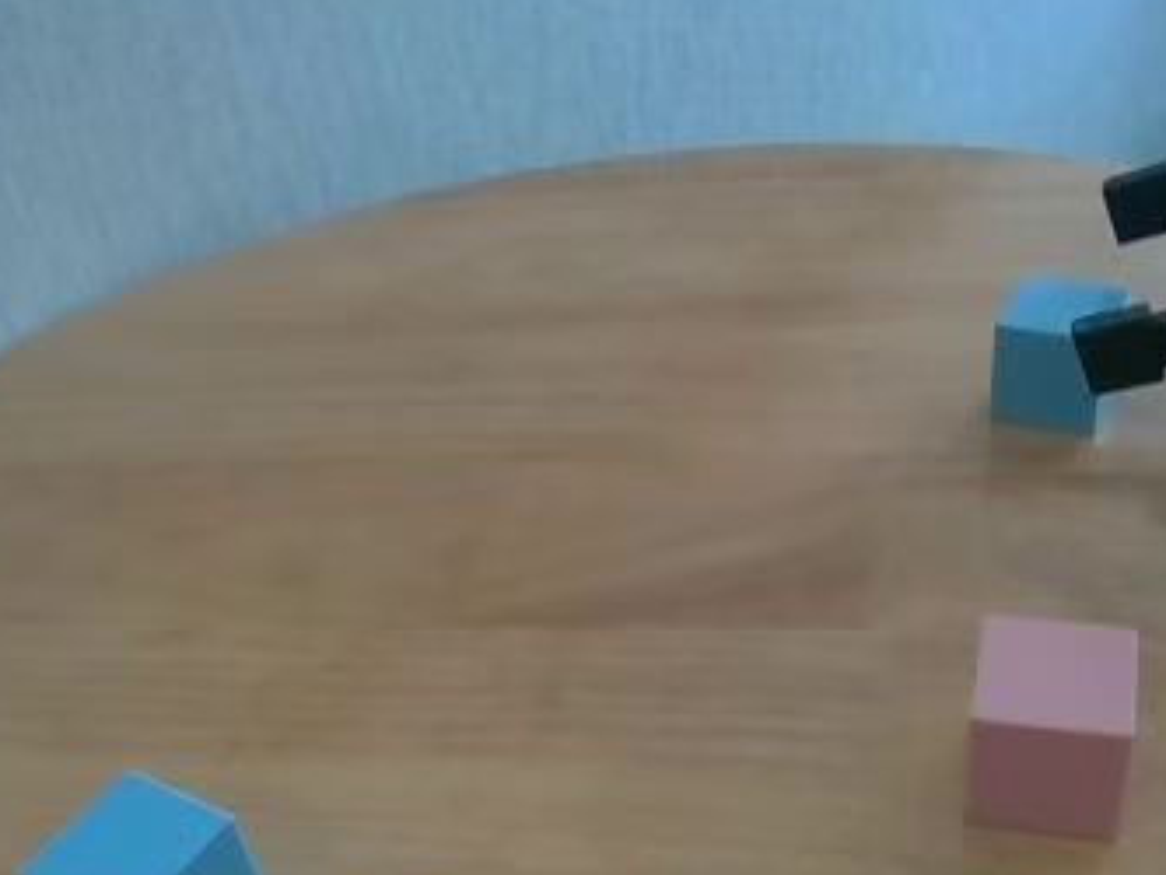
Jaw opening for the pink cube? (Unit: centimeters)
3
Please, the length of the pink cube? (Unit: centimeters)
4
